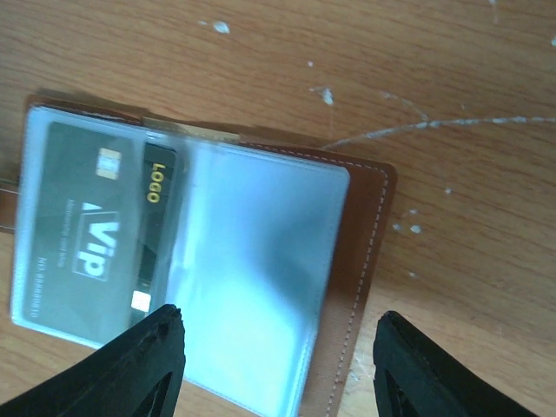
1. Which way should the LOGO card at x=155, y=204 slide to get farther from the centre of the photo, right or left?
Left
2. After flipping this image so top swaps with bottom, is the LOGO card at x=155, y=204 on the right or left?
Left
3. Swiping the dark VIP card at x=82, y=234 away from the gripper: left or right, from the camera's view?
Left
